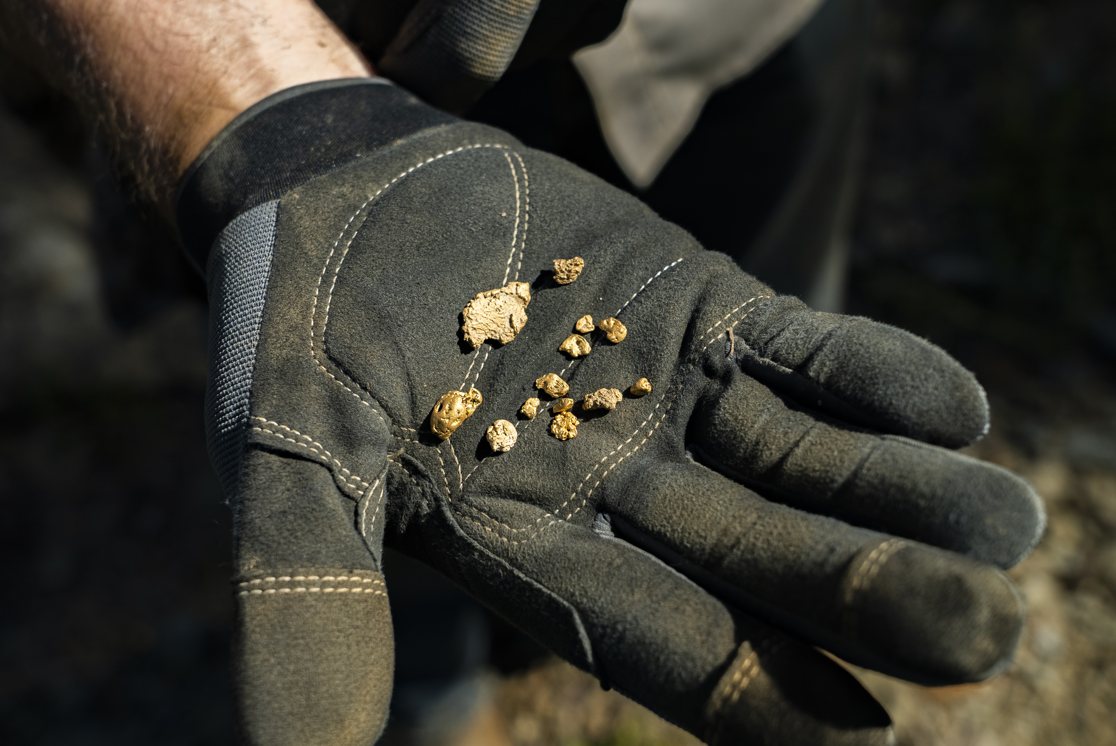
What is the maximum extent of the large gold nugget at column 497, row 314 in centimetres?
2.1 centimetres.
Roughly how long would you say the glove cuff at column 291, row 150 is in centimetres?
7.3 centimetres.
Quick check: width of the large gold nugget at column 497, row 314 in centimetres?
1.5 centimetres.
